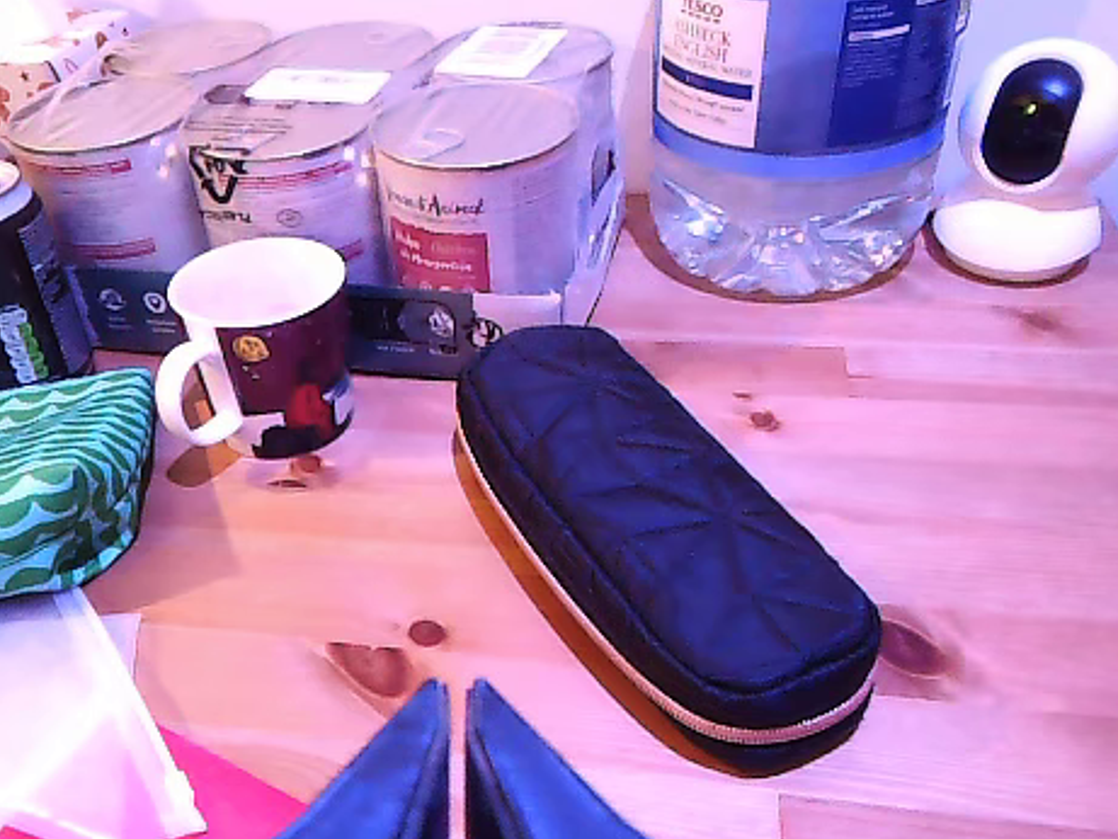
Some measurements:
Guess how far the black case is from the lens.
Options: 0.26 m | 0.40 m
0.40 m
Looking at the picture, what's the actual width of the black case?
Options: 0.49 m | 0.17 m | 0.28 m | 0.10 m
0.10 m
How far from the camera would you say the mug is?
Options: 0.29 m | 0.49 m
0.49 m
